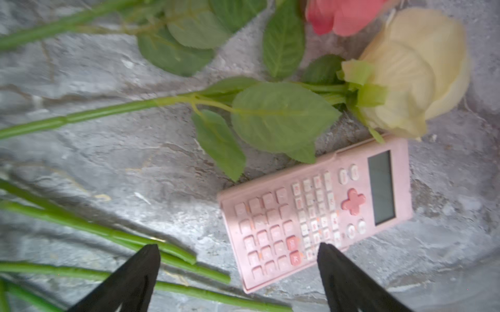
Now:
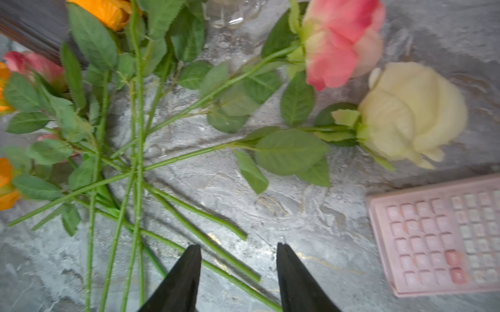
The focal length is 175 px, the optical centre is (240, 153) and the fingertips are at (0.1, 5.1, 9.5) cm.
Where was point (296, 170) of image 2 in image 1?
[294, 144]
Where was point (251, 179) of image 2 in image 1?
[227, 154]
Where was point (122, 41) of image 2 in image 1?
out of view
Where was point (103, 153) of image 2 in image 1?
out of view
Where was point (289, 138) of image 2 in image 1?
[282, 96]
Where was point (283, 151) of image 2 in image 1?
[273, 115]
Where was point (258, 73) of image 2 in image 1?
out of view
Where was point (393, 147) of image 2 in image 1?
[394, 116]
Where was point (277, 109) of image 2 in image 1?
[260, 48]
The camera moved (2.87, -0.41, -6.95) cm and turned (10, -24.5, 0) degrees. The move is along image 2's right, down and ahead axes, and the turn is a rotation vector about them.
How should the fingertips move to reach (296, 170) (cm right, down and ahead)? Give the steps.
Same point in image 1: (294, 144)
Lens distortion: small
Corrected for the turn = (294, 144) rotated by (-10, 24.5, 0) degrees = (397, 177)
Shift in x = 397 - 296 = 101 px
Pixels from centre = 397 - 240 = 157 px
Depth = (focal length · move right - pixels from centre · move ahead) / shift = (175 · 2.87 - 157 · (-6.95)) / 101 = (502.25 - (-1091.15)) / 101 = 1593.4 / 101 = 15.8 cm
Right of the camera = (x - centre x) · depth / focal length = (296 - 240) · 15.8 / 175 = 5.1 cm
Down from the camera = (y - centre y) · depth / focal length = (170 - 153) · 15.8 / 175 = 1.5 cm
From the fingertips = (right, down, depth) - fingertips = (5.1, 1.5, 15.8) - (0.1, 5.1, 9.5) = (5.0, -3.6, 6.3) cm
Would the fingertips close on that exact spot? no
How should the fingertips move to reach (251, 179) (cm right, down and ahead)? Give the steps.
Same point in image 1: (227, 154)
Lens distortion: small
Corrected for the turn = (227, 154) rotated by (-10, 24.5, 0) degrees = (305, 186)
Shift in x = 305 - 251 = 54 px
Pixels from centre = 305 - 240 = 65 px
Depth = (focal length · move right - pixels from centre · move ahead) / shift = (175 · 2.87 - 65 · (-6.95)) / 54 = (502.25 - (-451.75)) / 54 = 954 / 54 = 17.7 cm
Right of the camera ≈ 1.2 cm
Down from the camera ≈ 2.5 cm
From the fingertips = (right, down, depth) - fingertips = (1.2, 2.5, 17.7) - (0.1, 5.1, 9.5) = (1.1, -2.6, 8.2) cm
Would the fingertips close on that exact spot? no
